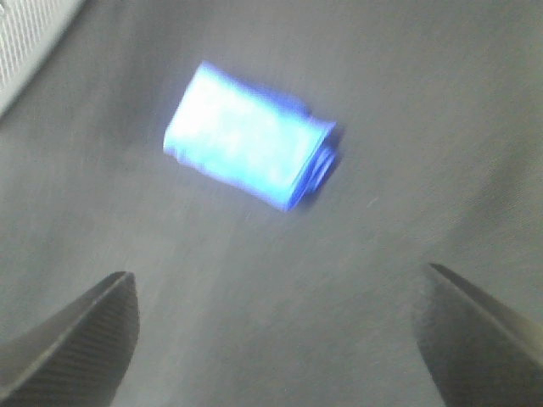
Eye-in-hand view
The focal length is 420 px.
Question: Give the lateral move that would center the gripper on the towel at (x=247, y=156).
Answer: Left: 20 millimeters

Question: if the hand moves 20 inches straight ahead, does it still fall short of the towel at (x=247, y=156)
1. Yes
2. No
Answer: 2

